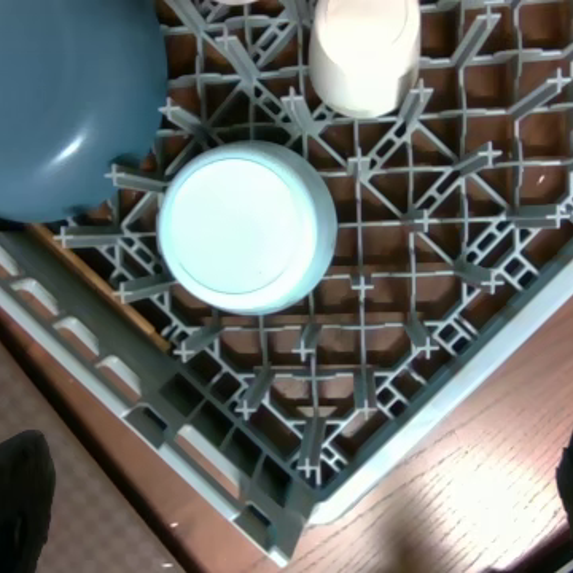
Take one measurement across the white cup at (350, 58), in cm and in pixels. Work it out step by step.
Physical size: about 6.3 cm
Endpoints: (309, 58), (417, 58)
Apparent size = 417 - 309 = 108 px
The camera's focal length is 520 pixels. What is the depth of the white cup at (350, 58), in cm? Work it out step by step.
Depth = focal length * physical size / apparent size = 520 * 6.3 / 108 = 30.3 cm
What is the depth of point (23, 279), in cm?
35.2
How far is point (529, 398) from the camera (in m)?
0.40
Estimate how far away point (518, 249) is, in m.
0.37
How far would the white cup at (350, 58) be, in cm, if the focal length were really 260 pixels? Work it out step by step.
Depth = focal length * physical size / apparent size = 260 * 6.3 / 108 = 15.2 cm
